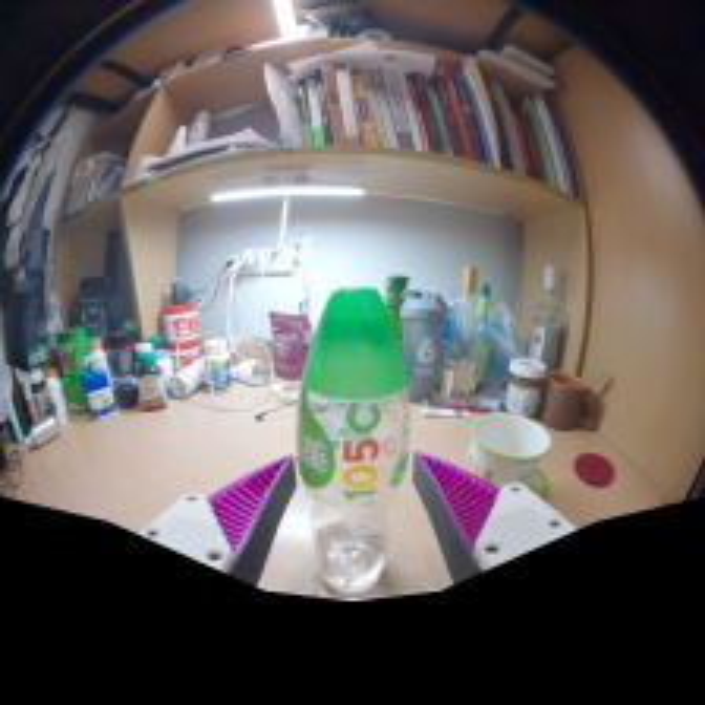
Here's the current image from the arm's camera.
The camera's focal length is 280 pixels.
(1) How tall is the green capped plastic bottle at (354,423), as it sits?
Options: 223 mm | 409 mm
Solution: 223 mm
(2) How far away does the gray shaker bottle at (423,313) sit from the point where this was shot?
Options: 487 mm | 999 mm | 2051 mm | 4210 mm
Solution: 487 mm
